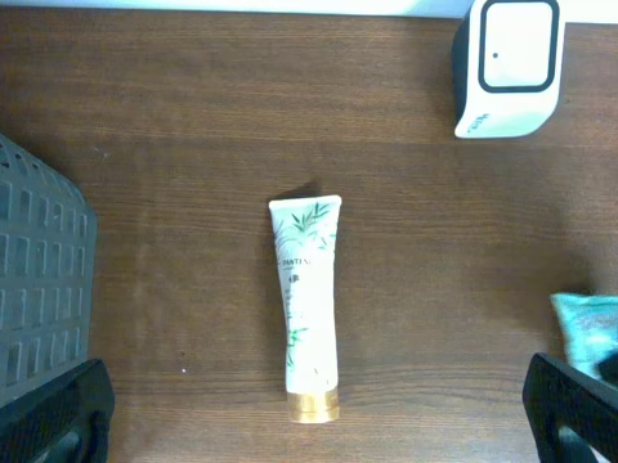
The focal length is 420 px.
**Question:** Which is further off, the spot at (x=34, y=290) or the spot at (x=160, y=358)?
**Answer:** the spot at (x=160, y=358)

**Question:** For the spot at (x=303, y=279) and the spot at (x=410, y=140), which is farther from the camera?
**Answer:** the spot at (x=410, y=140)

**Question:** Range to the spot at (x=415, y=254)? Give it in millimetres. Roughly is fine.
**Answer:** ~436 millimeters

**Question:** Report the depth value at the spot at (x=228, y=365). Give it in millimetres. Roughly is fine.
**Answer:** ~424 millimeters

